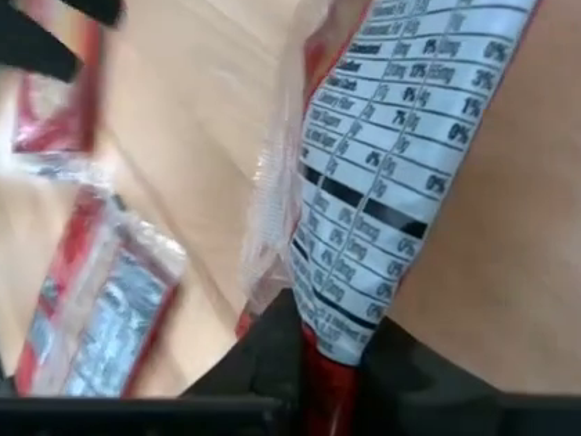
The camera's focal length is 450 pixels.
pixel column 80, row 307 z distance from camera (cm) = 26.1
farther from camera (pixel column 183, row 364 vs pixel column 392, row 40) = pixel column 183, row 364
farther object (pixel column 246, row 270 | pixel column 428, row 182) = pixel column 246, row 270
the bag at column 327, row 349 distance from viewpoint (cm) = 7.9
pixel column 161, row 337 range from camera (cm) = 23.2
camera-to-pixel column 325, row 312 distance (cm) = 7.9
